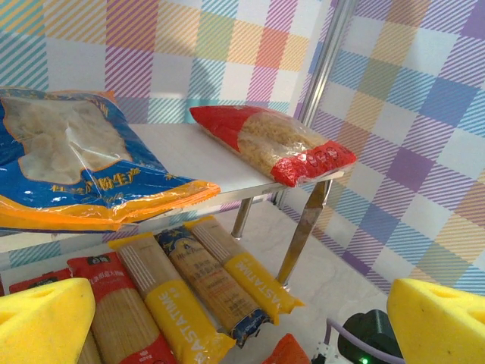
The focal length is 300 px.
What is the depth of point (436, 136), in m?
0.695
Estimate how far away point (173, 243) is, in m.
0.611
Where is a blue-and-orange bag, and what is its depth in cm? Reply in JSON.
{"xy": [78, 172], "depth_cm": 22.0}
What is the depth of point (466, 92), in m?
0.641
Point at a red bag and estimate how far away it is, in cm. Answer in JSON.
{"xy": [289, 152], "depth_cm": 40.4}
